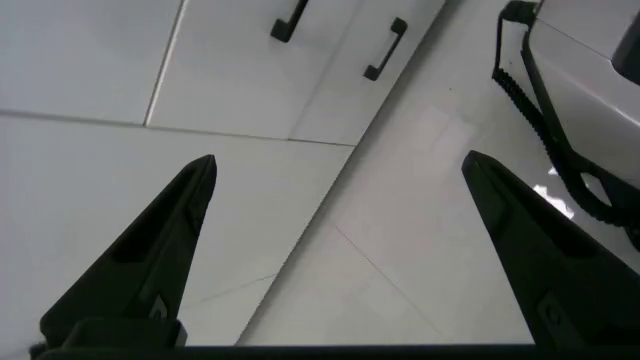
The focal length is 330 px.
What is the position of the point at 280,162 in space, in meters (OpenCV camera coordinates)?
(-0.059, -0.033, 0.508)

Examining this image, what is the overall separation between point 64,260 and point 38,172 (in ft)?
0.429

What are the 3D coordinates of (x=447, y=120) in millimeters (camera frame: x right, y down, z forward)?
(261, -128, 663)

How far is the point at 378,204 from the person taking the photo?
0.773 m

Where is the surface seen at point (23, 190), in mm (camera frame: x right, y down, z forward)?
(-276, 6, 306)

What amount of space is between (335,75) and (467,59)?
13.08 inches

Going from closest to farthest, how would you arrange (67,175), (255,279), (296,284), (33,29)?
1. (33,29)
2. (67,175)
3. (255,279)
4. (296,284)

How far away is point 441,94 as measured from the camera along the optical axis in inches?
26.39

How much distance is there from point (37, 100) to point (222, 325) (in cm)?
61.9

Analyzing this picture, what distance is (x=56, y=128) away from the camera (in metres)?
0.291

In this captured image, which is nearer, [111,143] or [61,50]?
[61,50]

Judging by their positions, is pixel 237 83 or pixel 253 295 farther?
pixel 253 295

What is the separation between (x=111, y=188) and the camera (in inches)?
14.22

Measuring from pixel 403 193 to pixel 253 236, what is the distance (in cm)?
34.2

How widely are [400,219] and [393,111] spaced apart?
0.239m

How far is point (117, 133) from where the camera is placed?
1.074ft

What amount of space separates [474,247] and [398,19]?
45.0cm

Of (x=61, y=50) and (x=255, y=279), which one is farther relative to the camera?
(x=255, y=279)

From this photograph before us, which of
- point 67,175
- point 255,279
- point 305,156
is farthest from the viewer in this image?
point 255,279

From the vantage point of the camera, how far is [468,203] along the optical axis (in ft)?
2.148

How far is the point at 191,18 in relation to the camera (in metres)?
0.304

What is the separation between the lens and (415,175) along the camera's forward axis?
70.9 cm

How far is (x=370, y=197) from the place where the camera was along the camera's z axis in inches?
31.09
